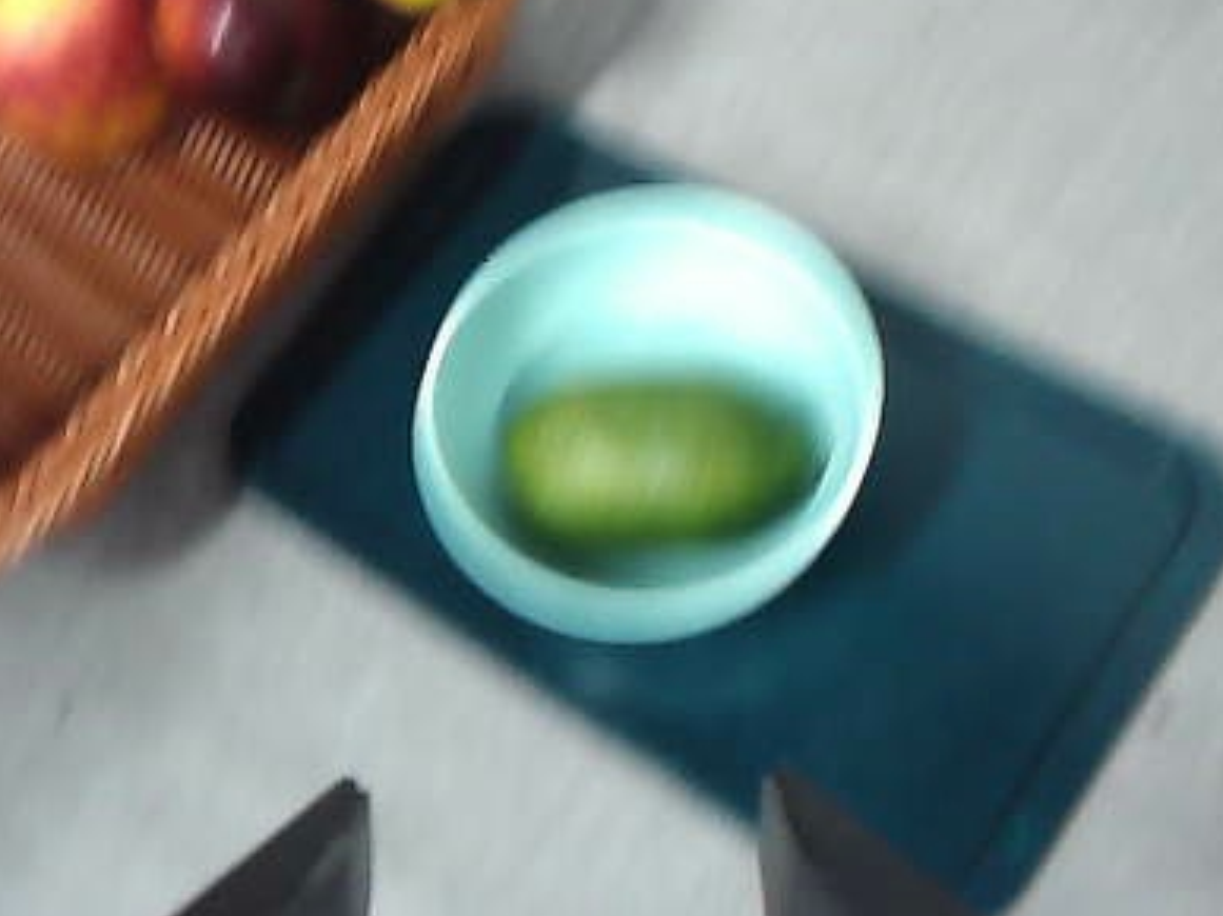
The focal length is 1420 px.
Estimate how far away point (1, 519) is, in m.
0.38
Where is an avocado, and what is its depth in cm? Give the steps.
Position in the image: (652, 462)
Edges: (497, 478), (813, 478)
Span in the image = 813 - 497 = 316 px
Real span ~ 8.4 cm
Distance = focal length * real span / span in the image = 1420 * 8.4 / 316 = 37.7 cm
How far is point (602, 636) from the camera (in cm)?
37.8
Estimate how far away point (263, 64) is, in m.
0.43
